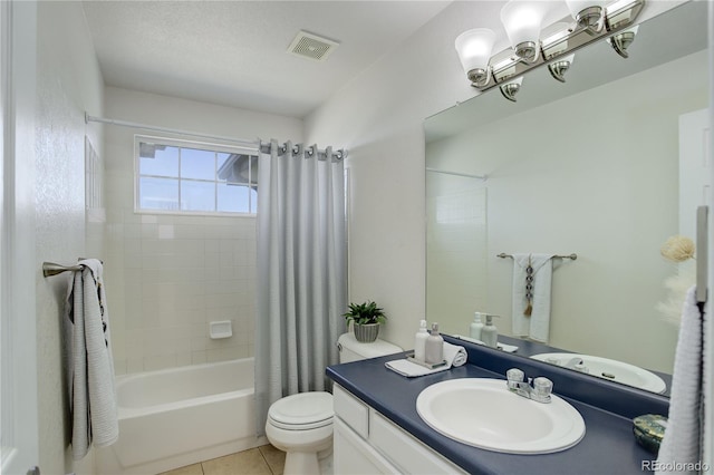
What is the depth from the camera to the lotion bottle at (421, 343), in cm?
155.0
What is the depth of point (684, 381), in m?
0.49
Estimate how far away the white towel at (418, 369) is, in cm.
150.6
